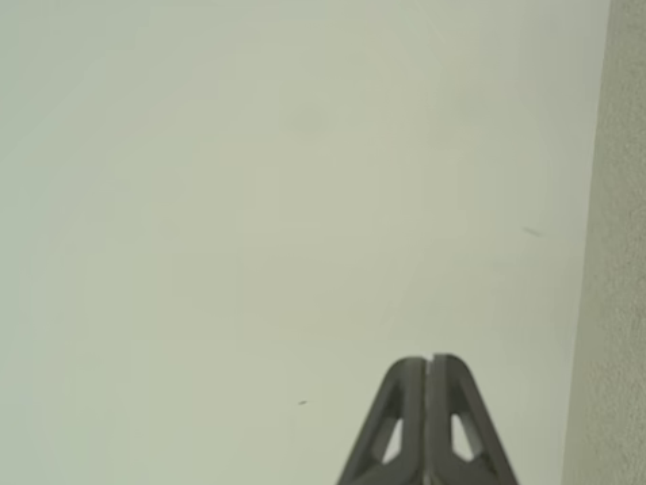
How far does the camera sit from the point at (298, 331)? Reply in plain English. The point at (298, 331) lies at roughly 621 mm from the camera.
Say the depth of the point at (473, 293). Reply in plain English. The estimated depth of the point at (473, 293) from the camera is 604 mm.
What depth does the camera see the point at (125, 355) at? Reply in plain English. The point at (125, 355) is at a depth of 635 mm.
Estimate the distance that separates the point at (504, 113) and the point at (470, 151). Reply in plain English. As the crow flies, the point at (504, 113) to the point at (470, 151) is 43 mm.
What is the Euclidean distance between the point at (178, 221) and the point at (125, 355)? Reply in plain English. The distance separating the point at (178, 221) and the point at (125, 355) is roughly 134 mm.
